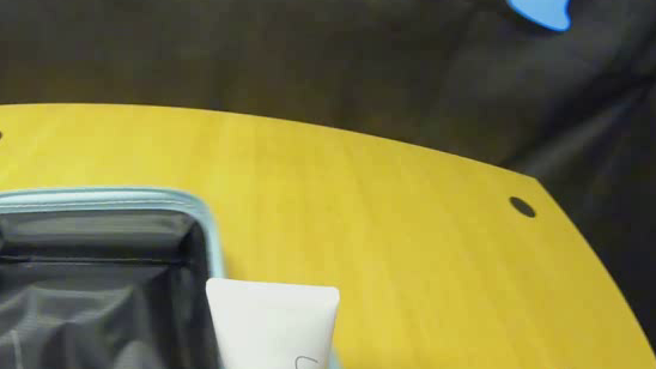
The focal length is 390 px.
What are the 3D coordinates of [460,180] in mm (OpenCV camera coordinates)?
(216, -16, 605)

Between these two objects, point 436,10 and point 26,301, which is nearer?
point 26,301

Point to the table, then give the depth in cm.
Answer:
(406, 273), 37.9 cm

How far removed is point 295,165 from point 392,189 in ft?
0.440

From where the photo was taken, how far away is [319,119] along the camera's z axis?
61.3 cm

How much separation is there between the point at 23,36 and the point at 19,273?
1.441 ft

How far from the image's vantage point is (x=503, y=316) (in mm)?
360

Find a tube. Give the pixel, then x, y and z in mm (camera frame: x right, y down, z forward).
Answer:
(274,356), at (-18, 68, 121)

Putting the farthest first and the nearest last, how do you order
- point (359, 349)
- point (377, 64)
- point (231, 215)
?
1. point (377, 64)
2. point (231, 215)
3. point (359, 349)

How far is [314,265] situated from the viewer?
0.355 m

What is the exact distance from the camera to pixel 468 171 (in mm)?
642

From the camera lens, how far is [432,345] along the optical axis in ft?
1.000

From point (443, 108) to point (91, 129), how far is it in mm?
553

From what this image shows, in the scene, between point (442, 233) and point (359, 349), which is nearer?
point (359, 349)

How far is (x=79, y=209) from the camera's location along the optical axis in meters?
0.245

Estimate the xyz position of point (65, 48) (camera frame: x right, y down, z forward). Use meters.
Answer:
(-0.369, -0.260, 0.442)

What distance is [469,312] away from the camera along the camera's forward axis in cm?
35.4

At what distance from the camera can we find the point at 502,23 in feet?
1.731

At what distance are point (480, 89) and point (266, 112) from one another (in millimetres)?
360
